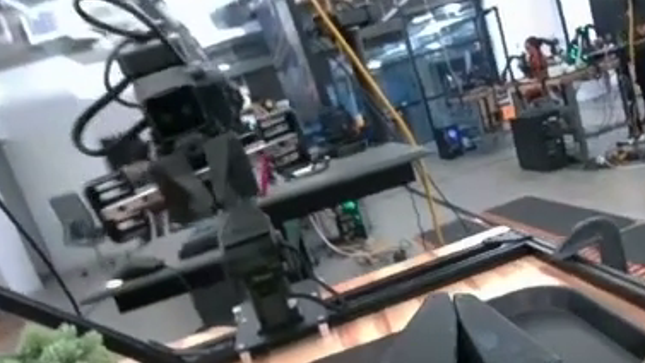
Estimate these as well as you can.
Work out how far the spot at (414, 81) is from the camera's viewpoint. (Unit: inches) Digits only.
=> 217.4
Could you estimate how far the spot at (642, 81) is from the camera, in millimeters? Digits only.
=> 4050
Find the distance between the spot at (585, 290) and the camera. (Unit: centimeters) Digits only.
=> 58.6
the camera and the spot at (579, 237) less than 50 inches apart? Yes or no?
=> yes
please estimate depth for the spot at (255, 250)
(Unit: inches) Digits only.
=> 28.2
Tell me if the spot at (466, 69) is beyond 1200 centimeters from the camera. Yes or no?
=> no
